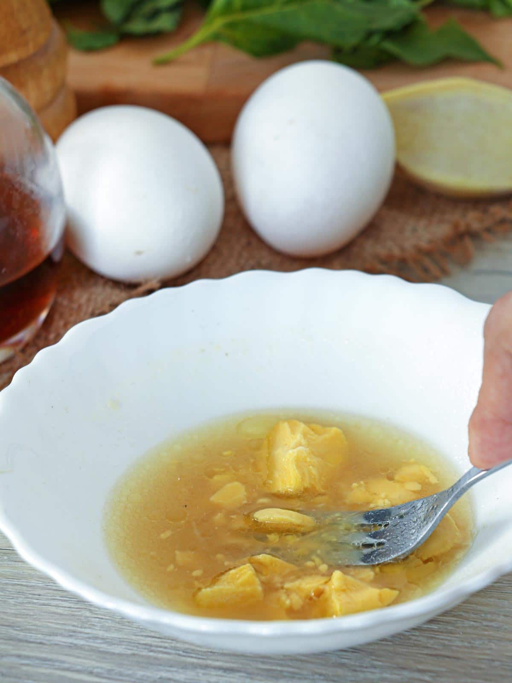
- Before I do anything, I need to know how wide the white egg located at [312, 158] is. Use inches.
- Roughly 1.8 inches.
- Let me know the length of the golden broth liquid located at [222, 539]. Use inches.
- Roughly 3.1 inches.
- Which has more distance from the camera: the golden broth liquid located at [222, 539] or the white egg located at [312, 158]?
- The white egg.
